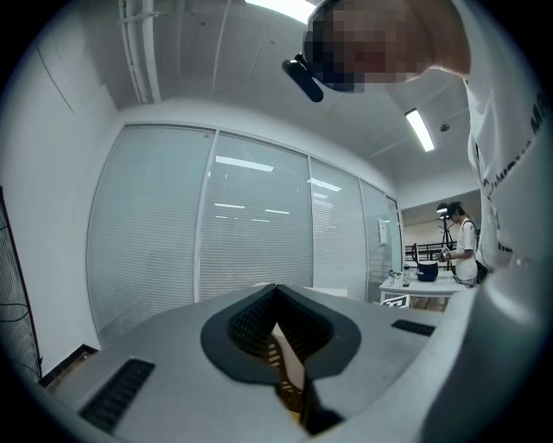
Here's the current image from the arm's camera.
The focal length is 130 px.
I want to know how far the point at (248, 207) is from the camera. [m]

about 1.16 m

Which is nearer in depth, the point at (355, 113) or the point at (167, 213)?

the point at (167, 213)

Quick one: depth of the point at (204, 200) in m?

about 1.01 m

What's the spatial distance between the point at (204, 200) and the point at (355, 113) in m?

about 3.18 m

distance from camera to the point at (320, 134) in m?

about 1.87 m

